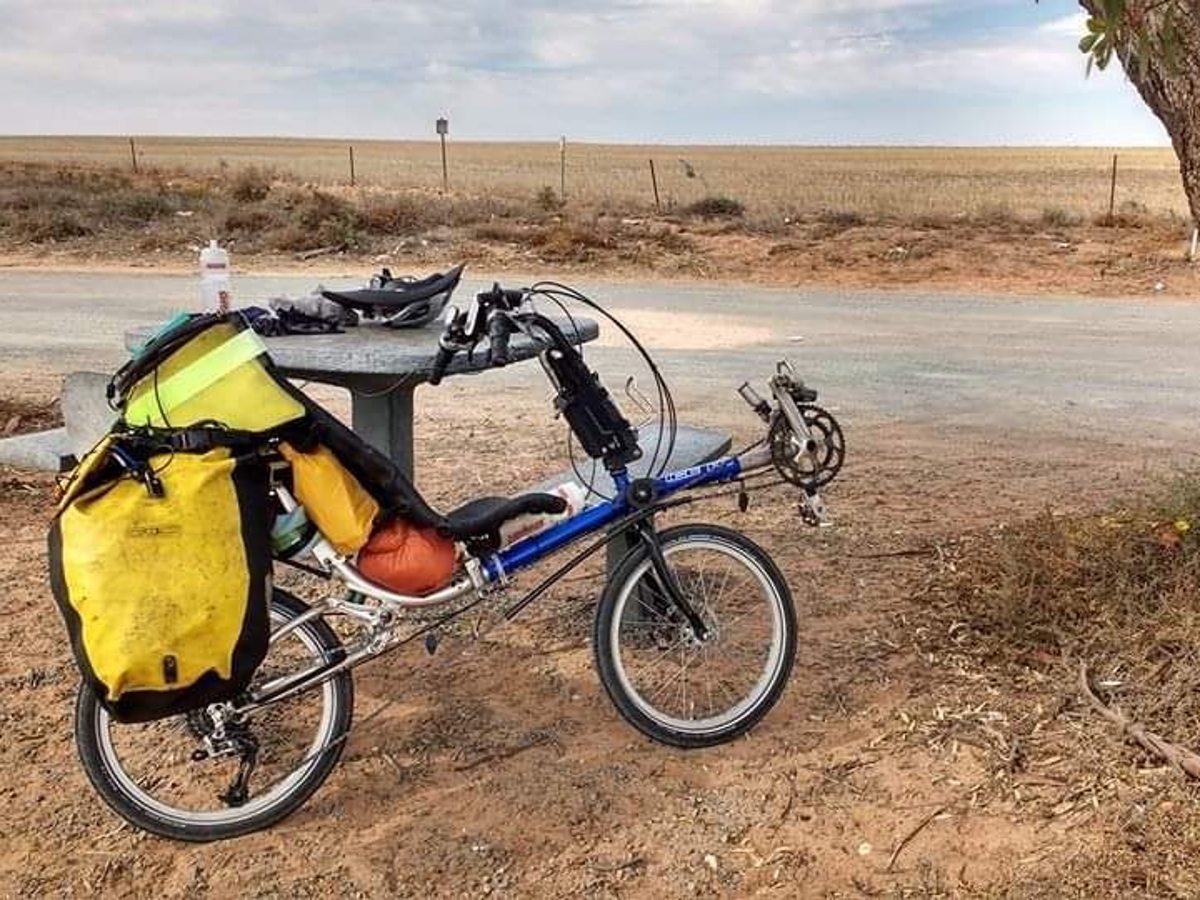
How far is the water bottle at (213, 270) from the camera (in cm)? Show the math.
Edges: (212, 238), (218, 311)
Physical size: about 24.8 cm
Size in pixels = sqrt((218 - 212)^2 + (311 - 238)^2) = 73 px
Focal length: about 1270 px
Distance = focal length * physical size / size in pixels = 1270 * 24.8 / 73 = 431.5 cm
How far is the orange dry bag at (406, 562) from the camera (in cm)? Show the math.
Edges: (354, 558), (459, 558)
Physical size: about 26.9 cm
Size in pixels = 459 - 354 = 105 px
Distance = focal length * physical size / size in pixels = 1270 * 26.9 / 105 = 325.4 cm
